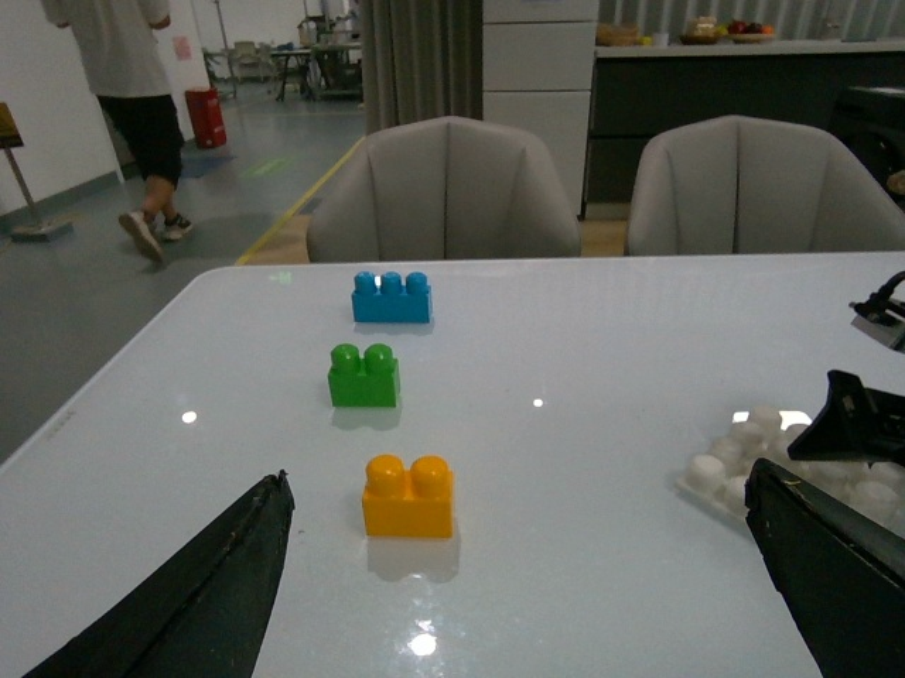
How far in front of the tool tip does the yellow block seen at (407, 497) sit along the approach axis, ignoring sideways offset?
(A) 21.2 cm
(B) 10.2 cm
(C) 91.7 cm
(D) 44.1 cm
(A)
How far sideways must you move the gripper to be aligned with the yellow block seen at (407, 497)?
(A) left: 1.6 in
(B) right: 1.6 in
(A)
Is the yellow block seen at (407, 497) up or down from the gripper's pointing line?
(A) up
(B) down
(B)
